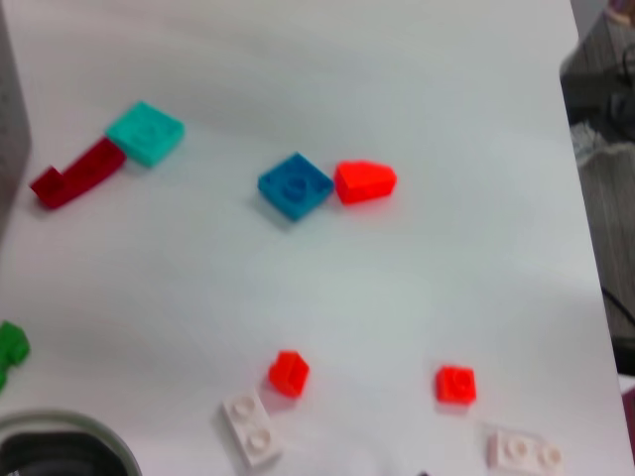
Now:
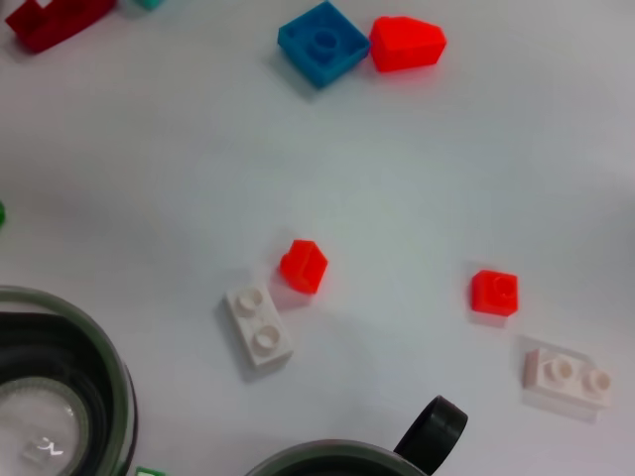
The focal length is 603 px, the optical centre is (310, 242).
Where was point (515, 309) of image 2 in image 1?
[474, 398]
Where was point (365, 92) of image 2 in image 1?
[332, 222]
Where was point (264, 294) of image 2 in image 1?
[255, 400]
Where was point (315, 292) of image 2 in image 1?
[299, 395]
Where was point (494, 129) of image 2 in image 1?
[443, 245]
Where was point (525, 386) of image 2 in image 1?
[489, 466]
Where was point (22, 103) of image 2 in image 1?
[46, 252]
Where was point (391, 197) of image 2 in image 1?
[360, 308]
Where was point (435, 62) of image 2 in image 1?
[389, 195]
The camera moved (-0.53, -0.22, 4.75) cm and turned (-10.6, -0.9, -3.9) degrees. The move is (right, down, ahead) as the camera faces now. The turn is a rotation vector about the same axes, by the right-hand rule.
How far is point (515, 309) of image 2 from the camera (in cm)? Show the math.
Same point in image 1: (474, 398)
Lens distortion: small
With the camera's turn undone = (474, 398) rotated by (10.6, 0.9, 3.9) degrees = (472, 294)
Disparity in x = 472 - 515 = -43 px
Pixels from centre = 472 - 310 = 162 px
Depth = (focal length × move right - pixels from centre × move ahead) / disparity = (603 × (-0.53) - 162 × 4.75) / (-43) = (-319.59 - 769.5) / (-43) = -1089.09 / (-43) = 25.3 cm
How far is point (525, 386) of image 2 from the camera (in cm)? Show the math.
Same point in image 1: (489, 466)
Lens distortion: small
With the camera's turn undone = (489, 466) rotated by (10.6, 0.9, 3.9) degrees = (479, 358)
Disparity in x = 479 - 525 = -46 px
Pixels from centre = 479 - 310 = 169 px
Depth = (focal length × move right - pixels from centre × move ahead) / disparity = (603 × (-0.53) - 169 × 4.75) / (-46) = (-319.59 - 802.75) / (-46) = -1122.34 / (-46) = 24.4 cm
